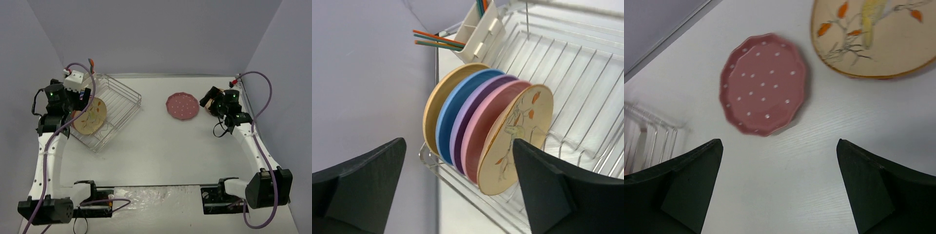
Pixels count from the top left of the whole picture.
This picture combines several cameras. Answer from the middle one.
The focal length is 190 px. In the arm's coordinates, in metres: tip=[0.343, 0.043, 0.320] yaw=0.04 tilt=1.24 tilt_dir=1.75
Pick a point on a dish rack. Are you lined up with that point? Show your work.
Dish rack: at (585, 73)
Where the gripper would land if lowered straight down: (507, 165)
Offset right in the picture ≈ 0.166 m
Offset up in the picture ≈ 0.196 m
Picture right, in the arm's axes = (cos(yaw), sin(yaw)) = (cos(0.04), sin(0.04)) = (0.999, 0.040)
Picture up, in the arm's axes = (-sin(yaw), cos(yaw)) = (-0.040, 0.999)
Move = offset right × picture right + offset up × picture up = 0.166 × (0.999, 0.040) + 0.196 × (-0.040, 0.999) = (0.158, 0.202) m
New position = tip + move = (0.343, 0.043) + (0.158, 0.202) = (0.501, 0.245) m
Distance to move = √(0.158² + 0.202²) = 0.256 m
Lined up (within 0.02 m)? 0.256 ≥ 0.02, so no
